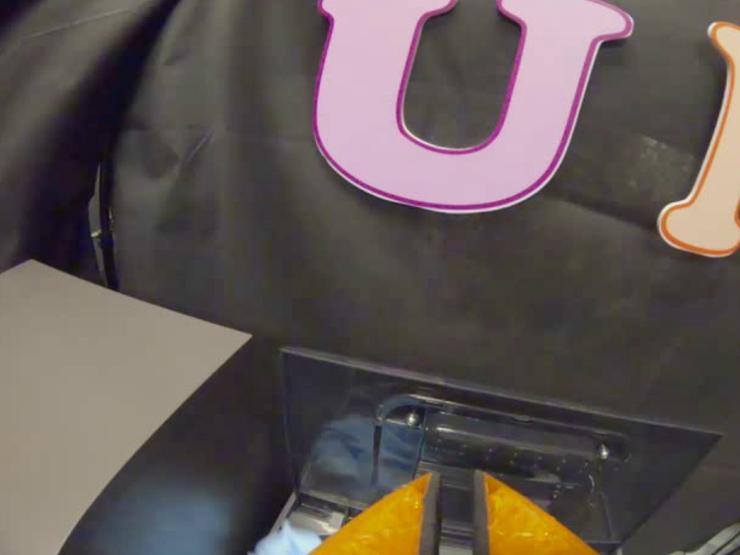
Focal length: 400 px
### Which has more distance from the camera: pixel (x=666, y=313) or pixel (x=321, y=264)?
pixel (x=321, y=264)

### So how far away from us is pixel (x=713, y=222) in this picture?
26.6 centimeters

### Depth estimate for pixel (x=546, y=129), please.
31.5 centimeters

### Is distance camera to pixel (x=305, y=129) smaller than 100 centimeters?
yes

### distance from pixel (x=546, y=129) to pixel (x=305, y=129)?
26.2 centimeters

